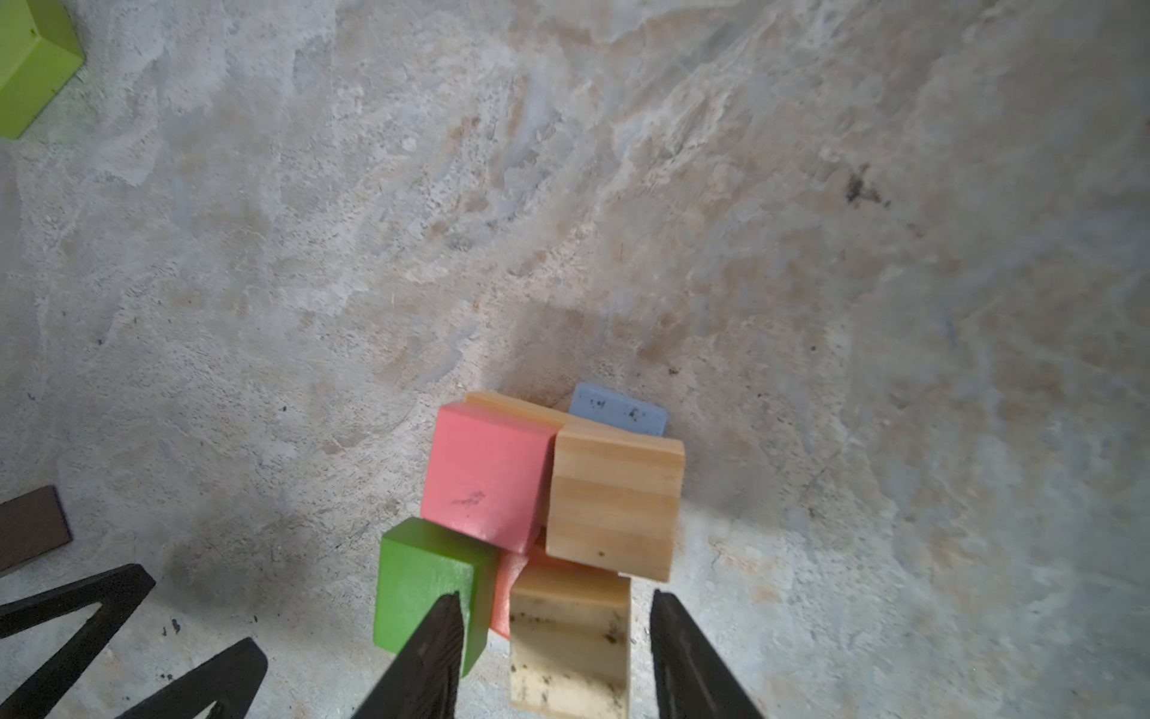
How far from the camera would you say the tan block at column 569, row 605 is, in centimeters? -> Roughly 9.8 centimeters from the viewpoint.
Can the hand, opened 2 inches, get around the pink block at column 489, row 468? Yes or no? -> Yes
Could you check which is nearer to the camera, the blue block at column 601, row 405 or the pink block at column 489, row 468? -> Closer: the pink block
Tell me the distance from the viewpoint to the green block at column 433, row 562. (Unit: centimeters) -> Approximately 10.8 centimeters.
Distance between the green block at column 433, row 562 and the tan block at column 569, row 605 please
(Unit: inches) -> ~1.5 inches
